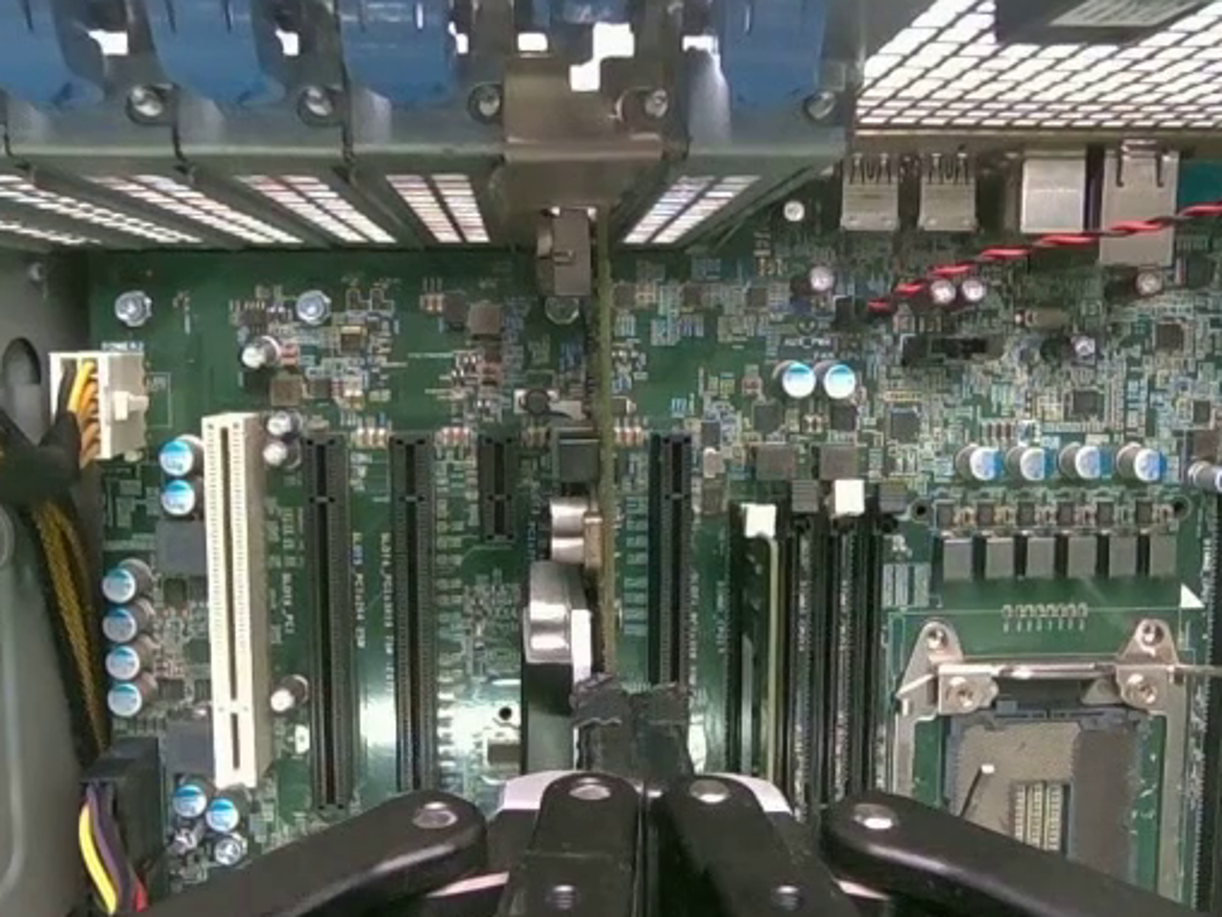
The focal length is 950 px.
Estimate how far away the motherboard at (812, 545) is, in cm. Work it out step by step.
Real span ≈ 27.6 cm
Opposite edges: (104, 539), (1220, 550)
Apparent span = √((1220 − 104)² + (550 − 539)²) = 1116 px
Distance from the camera = focal length × real span ÷ apparent span = 950 × 27.6 ÷ 1116 = 23.5 cm
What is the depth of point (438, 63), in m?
0.104
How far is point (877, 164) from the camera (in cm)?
21.0
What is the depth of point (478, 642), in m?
0.230
